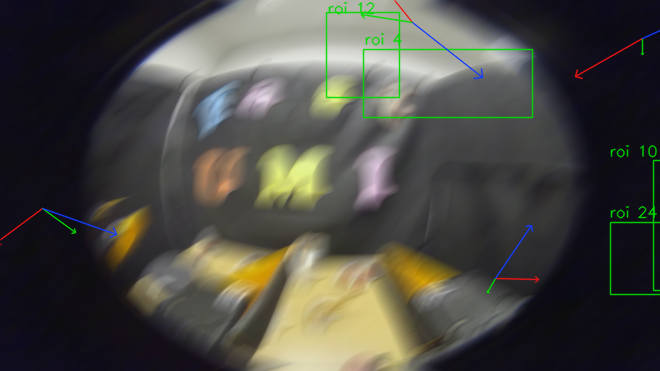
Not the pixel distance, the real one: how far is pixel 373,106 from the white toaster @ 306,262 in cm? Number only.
107.9

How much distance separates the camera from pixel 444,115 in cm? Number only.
86.8

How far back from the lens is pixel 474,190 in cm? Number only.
65.6

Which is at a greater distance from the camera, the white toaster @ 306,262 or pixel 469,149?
pixel 469,149

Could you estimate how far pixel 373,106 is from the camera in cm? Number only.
96.6

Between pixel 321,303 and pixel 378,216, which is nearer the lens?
pixel 321,303

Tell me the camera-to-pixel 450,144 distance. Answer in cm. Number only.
84.1

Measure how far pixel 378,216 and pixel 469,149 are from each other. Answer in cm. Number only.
73.2

